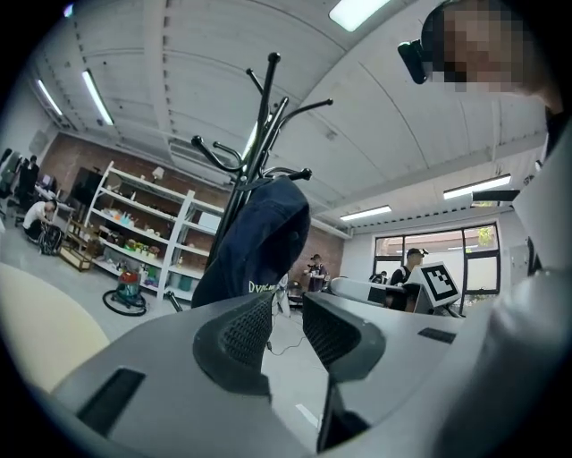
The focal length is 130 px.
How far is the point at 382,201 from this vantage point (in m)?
2.762

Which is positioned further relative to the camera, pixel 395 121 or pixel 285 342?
pixel 285 342

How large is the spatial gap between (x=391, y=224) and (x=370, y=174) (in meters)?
2.391

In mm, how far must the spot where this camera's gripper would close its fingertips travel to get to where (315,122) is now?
1950

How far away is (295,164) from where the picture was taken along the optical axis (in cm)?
230.7

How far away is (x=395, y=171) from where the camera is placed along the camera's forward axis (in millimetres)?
1802

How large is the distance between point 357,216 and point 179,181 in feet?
13.564

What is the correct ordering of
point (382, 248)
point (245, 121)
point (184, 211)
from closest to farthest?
point (245, 121)
point (184, 211)
point (382, 248)

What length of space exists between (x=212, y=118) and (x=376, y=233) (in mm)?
4986

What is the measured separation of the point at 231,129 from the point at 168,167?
6.588 ft

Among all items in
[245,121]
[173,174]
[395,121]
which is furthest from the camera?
[173,174]

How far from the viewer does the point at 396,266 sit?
11.046ft

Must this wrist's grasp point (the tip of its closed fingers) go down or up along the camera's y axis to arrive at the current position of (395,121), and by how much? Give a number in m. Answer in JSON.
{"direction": "up", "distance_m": 1.289}

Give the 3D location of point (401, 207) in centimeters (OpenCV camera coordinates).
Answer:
(277.9, -47.6, 274.4)

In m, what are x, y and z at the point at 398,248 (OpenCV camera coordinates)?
(3.340, 0.633, 3.448)

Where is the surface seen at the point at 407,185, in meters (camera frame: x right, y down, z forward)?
(1.984, -0.693, 1.768)

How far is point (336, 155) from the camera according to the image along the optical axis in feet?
6.217

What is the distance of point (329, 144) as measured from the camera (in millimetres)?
1736

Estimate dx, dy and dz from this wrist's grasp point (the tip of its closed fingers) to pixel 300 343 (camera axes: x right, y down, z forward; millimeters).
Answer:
(197, 1831, 1687)

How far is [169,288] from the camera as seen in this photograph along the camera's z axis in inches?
72.17

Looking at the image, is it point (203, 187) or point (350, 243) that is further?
point (350, 243)

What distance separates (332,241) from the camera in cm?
456.9

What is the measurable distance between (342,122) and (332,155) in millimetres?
582

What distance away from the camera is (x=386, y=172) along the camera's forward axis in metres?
1.895

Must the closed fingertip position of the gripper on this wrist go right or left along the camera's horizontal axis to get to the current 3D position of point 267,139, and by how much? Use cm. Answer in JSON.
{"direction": "left", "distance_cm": 5.7}

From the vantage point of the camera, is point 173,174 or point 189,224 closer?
point 189,224

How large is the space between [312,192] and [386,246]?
9.786 feet
